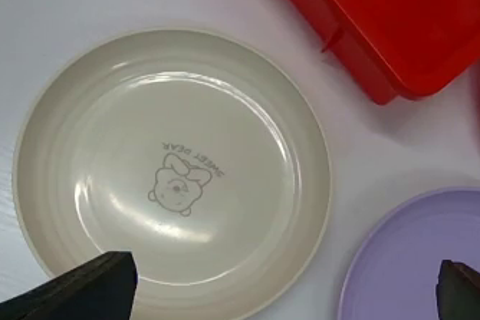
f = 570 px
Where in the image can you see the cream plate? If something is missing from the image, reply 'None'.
(173,177)
